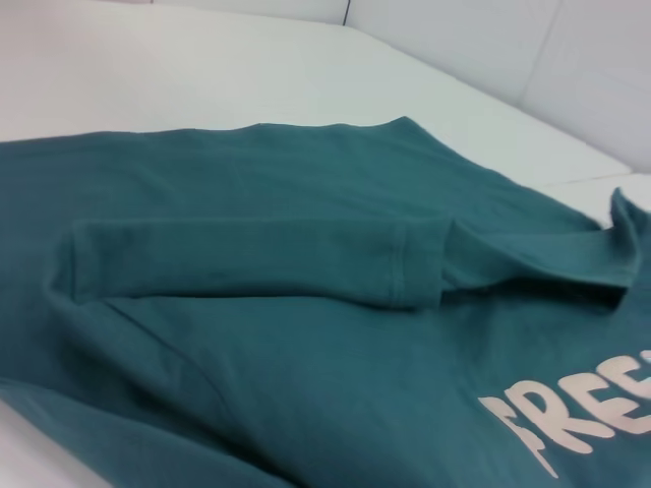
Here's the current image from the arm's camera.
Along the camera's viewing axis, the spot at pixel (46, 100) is 522 mm out.
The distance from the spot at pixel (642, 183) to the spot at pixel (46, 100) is 651 mm.
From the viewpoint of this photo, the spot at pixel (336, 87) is 770 mm away.
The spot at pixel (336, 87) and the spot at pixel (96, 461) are 612 mm apart.
